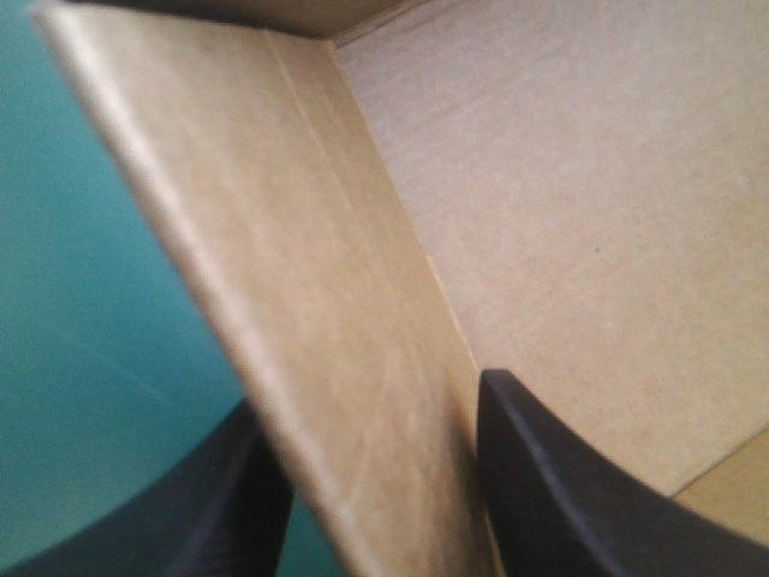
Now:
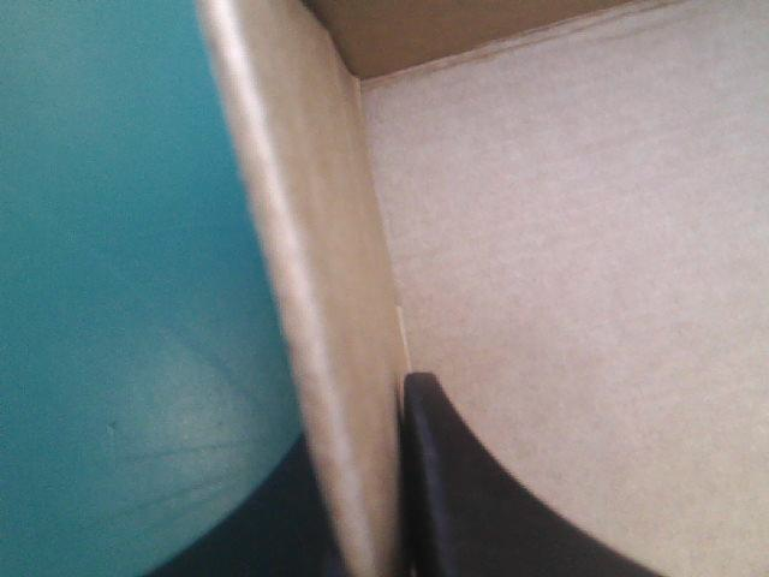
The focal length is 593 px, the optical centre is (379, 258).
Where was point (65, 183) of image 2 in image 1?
[31, 295]
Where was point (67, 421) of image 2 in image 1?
[35, 433]
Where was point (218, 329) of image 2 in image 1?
[124, 361]
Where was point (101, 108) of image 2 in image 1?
[52, 253]
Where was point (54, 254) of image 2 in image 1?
[25, 335]
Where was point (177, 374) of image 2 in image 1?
[102, 392]
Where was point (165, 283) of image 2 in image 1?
[92, 340]
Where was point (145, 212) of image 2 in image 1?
[79, 303]
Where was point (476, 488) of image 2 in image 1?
on the gripper
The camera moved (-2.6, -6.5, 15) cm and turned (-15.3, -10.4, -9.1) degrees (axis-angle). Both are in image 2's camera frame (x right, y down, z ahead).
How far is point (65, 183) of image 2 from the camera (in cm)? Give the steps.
Same point in image 1: (31, 295)
Lens distortion: small
Corrected for the turn = (31, 295) rotated by (15.3, 10.4, 9.1) degrees = (166, 94)
Shift in x = 166 - 65 = 101 px
Pixels from centre = 166 - 379 = -213 px
Depth = (focal length * move right - pixels from centre * move ahead) / shift = (593 * (-2.6) - (-213) * 15) / 101 = (-1541.8 - (-3195)) / 101 = 1653.2 / 101 = 16.4 cm
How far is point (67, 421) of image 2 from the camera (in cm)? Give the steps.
Same point in image 1: (35, 433)
Lens distortion: small
Corrected for the turn = (35, 433) rotated by (15.3, 10.4, 9.1) degrees = (165, 221)
Shift in y = 221 - 421 = -200 px
Pixels from centre = 221 - 258 = -37 px
Depth = (focal length * move down - pixels from centre * move ahead) / shift = (593 * (-6.5) - (-37) * 15) / (-200) = (-3854.5 - (-555)) / (-200) = -3299.5 / (-200) = 16.5 cm
